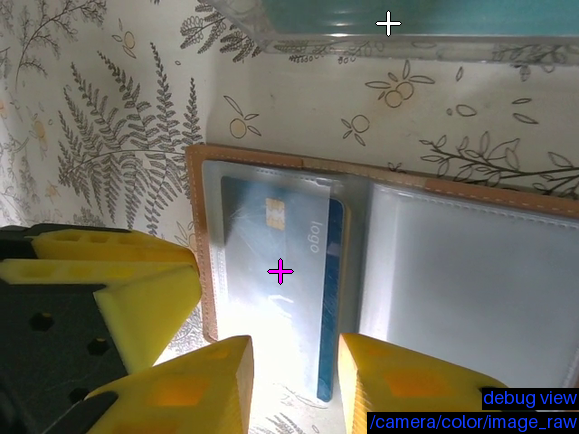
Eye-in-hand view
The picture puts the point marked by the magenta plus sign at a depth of 13.5cm.
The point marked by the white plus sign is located 9.1cm from the end effector's fingertips.
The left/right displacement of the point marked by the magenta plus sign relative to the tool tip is 0.5cm to the left.
